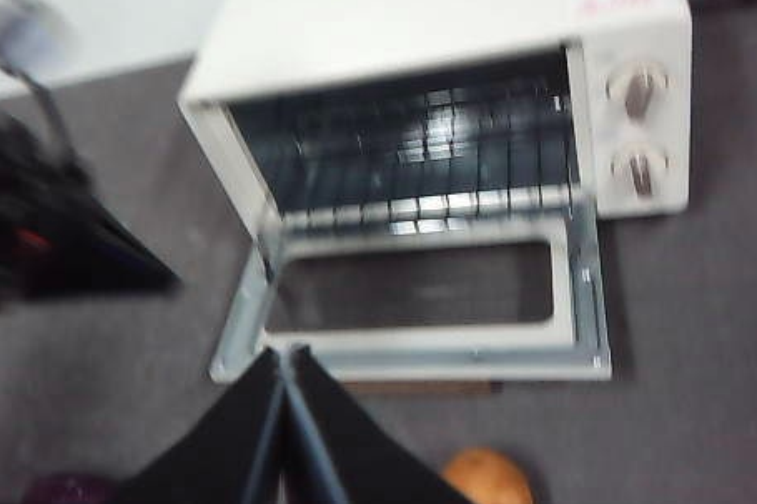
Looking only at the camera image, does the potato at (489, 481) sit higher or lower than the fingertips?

lower

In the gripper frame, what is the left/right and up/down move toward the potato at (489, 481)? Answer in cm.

right: 12.0 cm, then down: 23.9 cm

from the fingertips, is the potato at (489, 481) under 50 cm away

yes

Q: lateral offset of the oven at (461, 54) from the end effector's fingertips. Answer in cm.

right: 11.4 cm

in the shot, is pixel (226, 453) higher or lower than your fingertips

lower

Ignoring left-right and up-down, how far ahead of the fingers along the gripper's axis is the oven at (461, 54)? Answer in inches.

about 15.3 in

